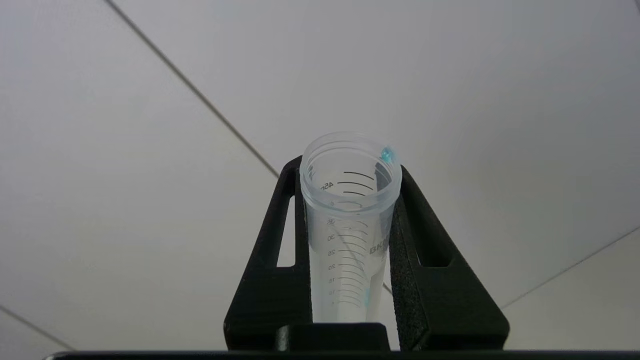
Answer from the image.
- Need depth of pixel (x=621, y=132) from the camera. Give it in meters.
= 0.374
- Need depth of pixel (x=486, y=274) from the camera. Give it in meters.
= 0.449
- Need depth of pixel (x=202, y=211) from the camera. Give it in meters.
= 0.398
